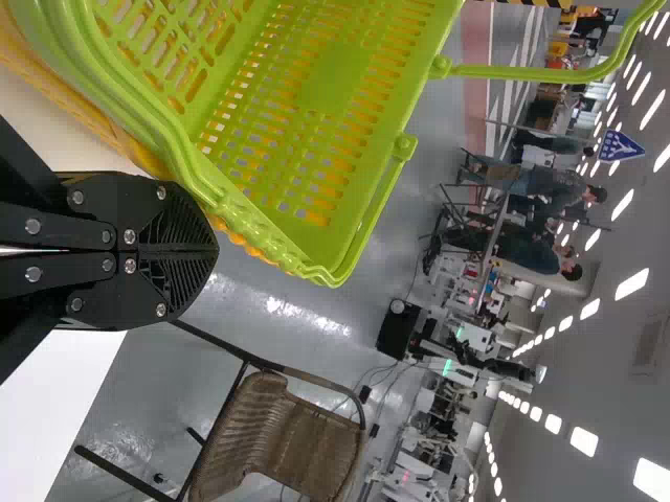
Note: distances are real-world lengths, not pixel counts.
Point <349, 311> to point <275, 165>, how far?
The actual distance between point <349, 311> and point <275, 165> is close to 9.7 feet.
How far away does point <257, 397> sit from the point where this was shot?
The scene depth at point <257, 397> is 4.6 feet.
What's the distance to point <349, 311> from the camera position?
The camera sees point <349, 311> at a depth of 10.6 feet.
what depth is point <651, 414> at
The scene depth at point <651, 414> is 13.2 feet.
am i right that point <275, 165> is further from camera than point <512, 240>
no
